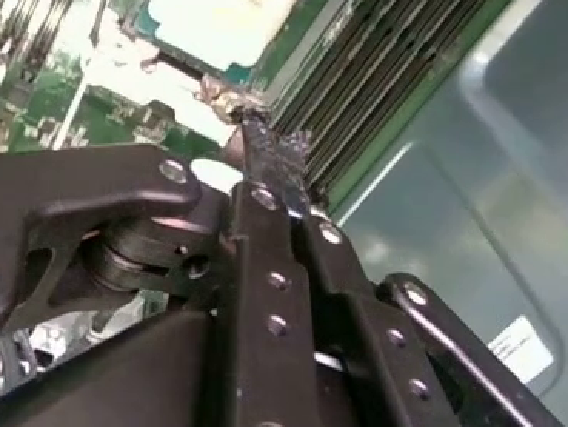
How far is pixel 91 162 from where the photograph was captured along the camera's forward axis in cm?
10.0

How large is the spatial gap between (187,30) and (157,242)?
120mm

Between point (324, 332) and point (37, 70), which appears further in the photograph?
point (37, 70)

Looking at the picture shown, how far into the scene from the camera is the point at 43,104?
0.725 ft

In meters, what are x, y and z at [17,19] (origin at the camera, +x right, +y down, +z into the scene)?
(-0.090, -0.066, 0.197)

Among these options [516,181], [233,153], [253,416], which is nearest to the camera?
[253,416]

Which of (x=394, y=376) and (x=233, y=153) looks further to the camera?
(x=233, y=153)

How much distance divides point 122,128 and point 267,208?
0.437ft

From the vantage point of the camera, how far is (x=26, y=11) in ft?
0.646

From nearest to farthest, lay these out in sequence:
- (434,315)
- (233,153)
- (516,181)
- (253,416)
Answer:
(253,416), (434,315), (233,153), (516,181)

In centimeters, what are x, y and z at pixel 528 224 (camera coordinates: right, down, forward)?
(7.0, 0.3, 18.4)

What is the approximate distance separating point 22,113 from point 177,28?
0.070 m

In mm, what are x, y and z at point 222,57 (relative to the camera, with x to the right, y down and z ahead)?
(-22, -55, 214)

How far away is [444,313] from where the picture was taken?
12.2cm

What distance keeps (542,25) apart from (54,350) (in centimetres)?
26.2

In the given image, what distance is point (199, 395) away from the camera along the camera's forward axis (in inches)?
2.87

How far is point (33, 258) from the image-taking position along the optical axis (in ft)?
0.306

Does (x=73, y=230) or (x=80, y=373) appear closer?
(x=80, y=373)

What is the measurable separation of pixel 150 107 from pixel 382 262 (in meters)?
0.105

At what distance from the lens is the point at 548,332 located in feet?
0.543

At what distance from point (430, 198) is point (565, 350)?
0.078 m

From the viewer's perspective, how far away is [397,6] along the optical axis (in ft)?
0.717

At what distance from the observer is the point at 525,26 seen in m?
0.224
